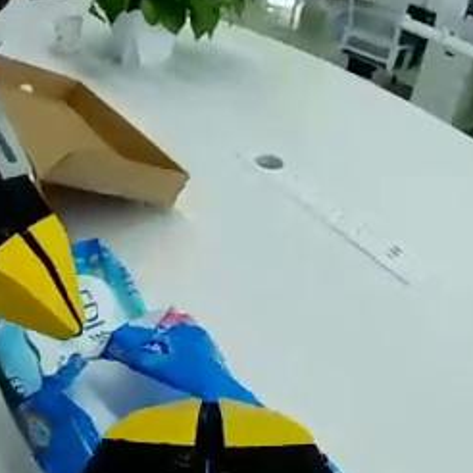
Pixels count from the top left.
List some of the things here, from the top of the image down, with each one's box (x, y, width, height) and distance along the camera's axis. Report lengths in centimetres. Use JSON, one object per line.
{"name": "clear cup", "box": [54, 13, 29, 41], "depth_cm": 84.1}
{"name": "blue plastic package", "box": [104, 310, 156, 96], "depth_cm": 14.9}

